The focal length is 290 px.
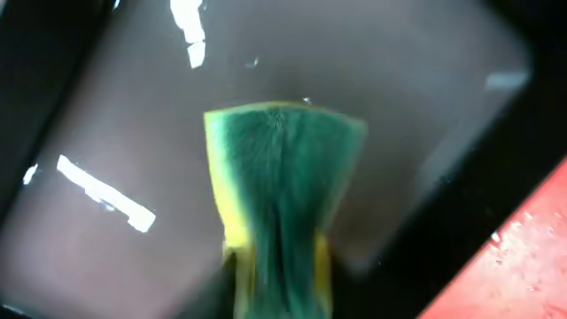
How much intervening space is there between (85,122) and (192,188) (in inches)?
2.27

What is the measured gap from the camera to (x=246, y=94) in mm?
133

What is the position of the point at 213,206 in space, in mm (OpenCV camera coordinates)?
(-36, 23, 146)

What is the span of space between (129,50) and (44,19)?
0.032 m

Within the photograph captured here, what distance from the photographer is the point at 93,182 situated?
0.140 metres

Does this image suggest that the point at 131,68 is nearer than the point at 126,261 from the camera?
Yes

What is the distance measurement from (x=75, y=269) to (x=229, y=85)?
0.422 feet

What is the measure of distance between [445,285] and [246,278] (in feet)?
0.317

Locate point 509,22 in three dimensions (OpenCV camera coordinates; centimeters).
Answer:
(10.1, -6.1, 12.7)

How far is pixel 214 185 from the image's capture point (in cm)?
14.3

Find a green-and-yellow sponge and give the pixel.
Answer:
[279, 177]

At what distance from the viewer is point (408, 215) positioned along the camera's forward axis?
15.2 cm

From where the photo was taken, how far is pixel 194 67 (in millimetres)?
129

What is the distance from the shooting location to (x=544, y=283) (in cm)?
16.9

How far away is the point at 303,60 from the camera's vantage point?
13.1cm

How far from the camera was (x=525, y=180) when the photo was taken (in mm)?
118

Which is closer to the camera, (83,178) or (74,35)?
(74,35)
